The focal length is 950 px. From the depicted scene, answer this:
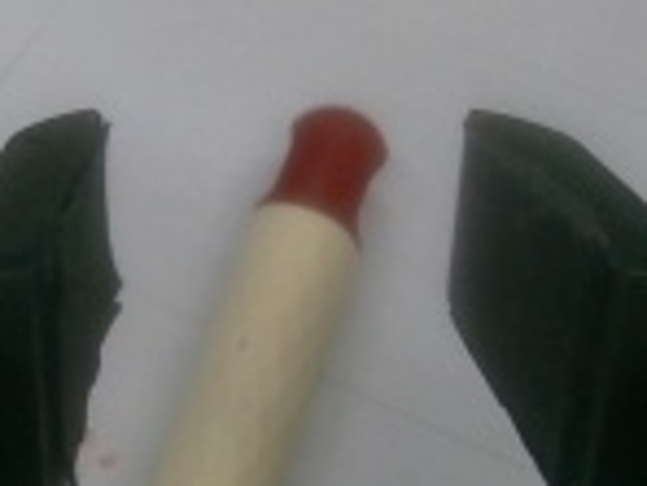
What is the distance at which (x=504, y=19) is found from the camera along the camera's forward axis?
0.848 ft

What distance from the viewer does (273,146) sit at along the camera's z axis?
0.736 feet

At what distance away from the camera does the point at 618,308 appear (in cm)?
7.7

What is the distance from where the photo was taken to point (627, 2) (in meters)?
0.269

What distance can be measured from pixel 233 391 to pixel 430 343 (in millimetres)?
51

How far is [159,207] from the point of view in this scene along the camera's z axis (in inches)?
8.30

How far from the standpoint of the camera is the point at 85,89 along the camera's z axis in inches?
8.80

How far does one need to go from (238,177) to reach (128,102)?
0.108ft

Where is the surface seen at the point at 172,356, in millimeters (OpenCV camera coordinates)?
(-31, 23, 194)

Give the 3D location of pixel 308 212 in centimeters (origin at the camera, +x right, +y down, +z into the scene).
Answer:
(-0.4, -0.6, 18.9)

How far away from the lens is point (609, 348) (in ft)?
0.258

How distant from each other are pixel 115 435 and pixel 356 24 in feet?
0.409

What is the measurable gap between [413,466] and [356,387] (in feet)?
0.061

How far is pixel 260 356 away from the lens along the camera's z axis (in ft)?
0.575

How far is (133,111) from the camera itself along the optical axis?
222 mm

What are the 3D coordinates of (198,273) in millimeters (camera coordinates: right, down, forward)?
(-27, 6, 204)
